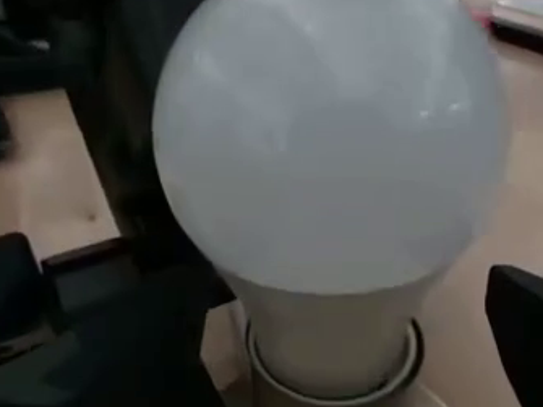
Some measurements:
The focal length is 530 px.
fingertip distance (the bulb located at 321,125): 2in
